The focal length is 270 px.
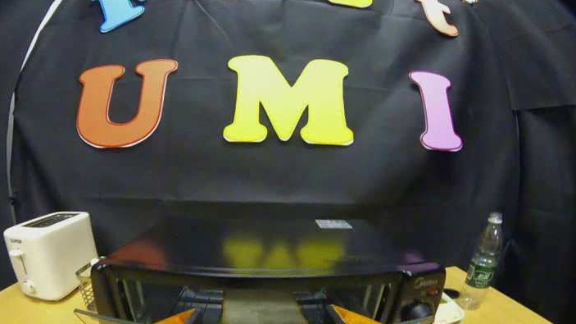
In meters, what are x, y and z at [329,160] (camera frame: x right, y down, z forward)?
(0.106, -0.007, 0.663)

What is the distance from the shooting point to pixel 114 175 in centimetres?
58.0

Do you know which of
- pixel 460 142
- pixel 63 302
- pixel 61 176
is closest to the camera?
pixel 63 302

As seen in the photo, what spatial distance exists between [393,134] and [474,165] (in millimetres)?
333

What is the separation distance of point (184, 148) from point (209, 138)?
0.068m

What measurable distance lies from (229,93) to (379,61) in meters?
0.470

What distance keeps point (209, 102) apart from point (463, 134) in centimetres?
77.8

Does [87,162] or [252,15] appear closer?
[87,162]

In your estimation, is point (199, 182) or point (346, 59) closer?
point (199, 182)

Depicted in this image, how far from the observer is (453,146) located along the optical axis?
27.21 inches

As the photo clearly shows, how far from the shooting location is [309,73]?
2.293ft

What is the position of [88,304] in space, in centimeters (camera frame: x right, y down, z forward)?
(-33.3, 25.4, 27.7)

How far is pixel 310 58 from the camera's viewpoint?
2.329ft

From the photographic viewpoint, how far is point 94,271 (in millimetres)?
161

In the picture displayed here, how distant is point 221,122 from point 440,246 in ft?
2.447

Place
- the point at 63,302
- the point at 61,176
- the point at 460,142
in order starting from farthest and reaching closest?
the point at 460,142
the point at 61,176
the point at 63,302

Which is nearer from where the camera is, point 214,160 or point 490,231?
point 490,231

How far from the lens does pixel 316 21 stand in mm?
729

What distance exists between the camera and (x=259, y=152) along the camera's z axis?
2.126 ft

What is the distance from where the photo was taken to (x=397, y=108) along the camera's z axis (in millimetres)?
703

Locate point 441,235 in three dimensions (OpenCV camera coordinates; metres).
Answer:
(0.471, 0.226, 0.668)

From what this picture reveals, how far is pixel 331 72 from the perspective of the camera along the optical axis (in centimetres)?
70.8

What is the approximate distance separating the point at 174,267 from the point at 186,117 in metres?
0.536
